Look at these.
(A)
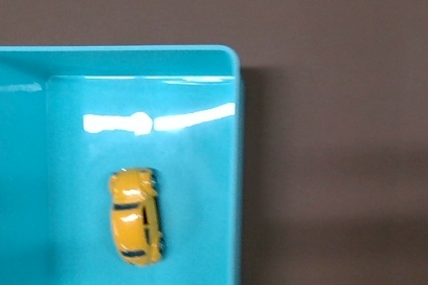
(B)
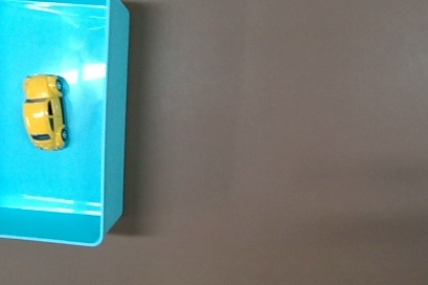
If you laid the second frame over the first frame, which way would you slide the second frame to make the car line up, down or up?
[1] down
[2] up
[1]
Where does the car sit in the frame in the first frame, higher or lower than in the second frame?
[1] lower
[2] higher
[1]
